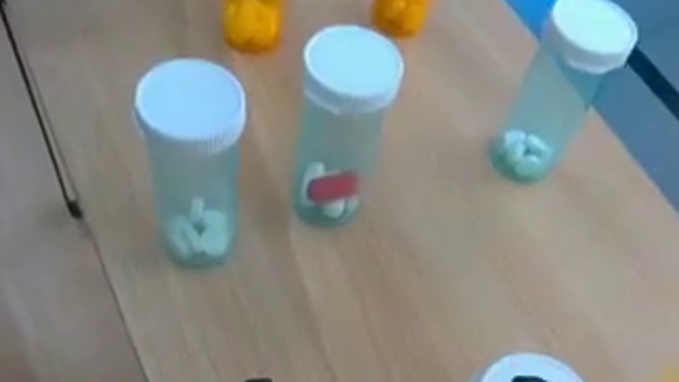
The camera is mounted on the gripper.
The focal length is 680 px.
Would you mind estimating how wide the pill bottle at [587, 43] is?
(a) 4.7 centimetres
(b) 2.3 centimetres
(c) 1.1 centimetres
(d) 9.8 centimetres
=> b
Length of the pill bottle at [587, 43] (longest side)?
(a) 3.0 centimetres
(b) 6.5 centimetres
(c) 14.1 centimetres
=> b
